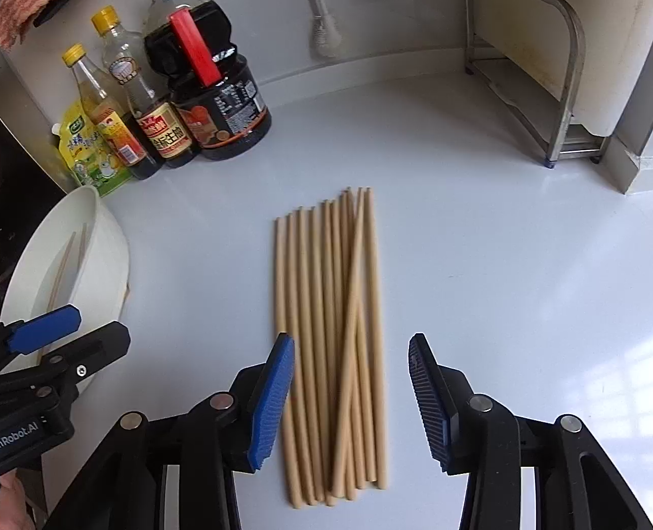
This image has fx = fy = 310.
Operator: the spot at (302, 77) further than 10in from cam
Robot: Yes
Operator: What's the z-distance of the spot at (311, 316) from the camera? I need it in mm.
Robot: I'd say 225mm.
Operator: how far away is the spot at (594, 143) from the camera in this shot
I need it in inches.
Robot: Looks like 8.4in.
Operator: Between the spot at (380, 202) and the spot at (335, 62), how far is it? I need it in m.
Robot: My estimate is 0.240m.
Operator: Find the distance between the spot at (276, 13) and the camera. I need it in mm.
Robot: Looks like 293mm.
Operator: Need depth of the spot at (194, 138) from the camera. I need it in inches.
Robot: The depth is 14.7in.
